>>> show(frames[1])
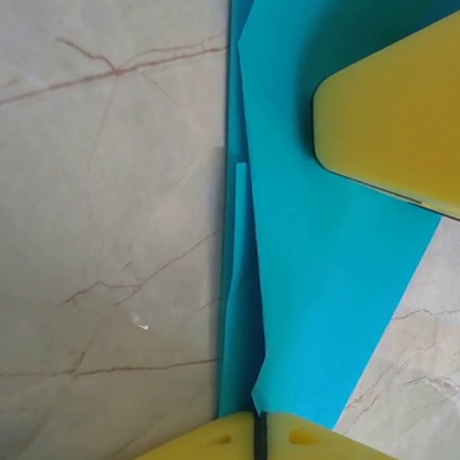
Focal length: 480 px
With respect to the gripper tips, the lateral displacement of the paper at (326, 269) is 14 millimeters to the right.
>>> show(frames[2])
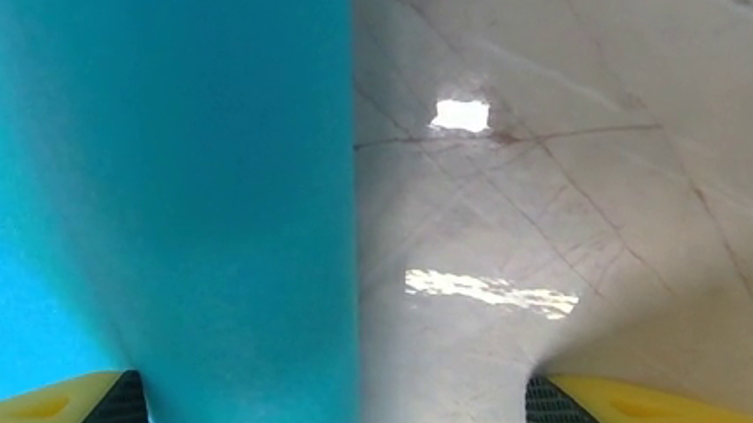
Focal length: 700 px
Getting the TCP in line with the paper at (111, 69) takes 25 millimeters to the left and 46 millimeters up.
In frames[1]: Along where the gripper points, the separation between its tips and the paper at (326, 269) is 21 millimeters.
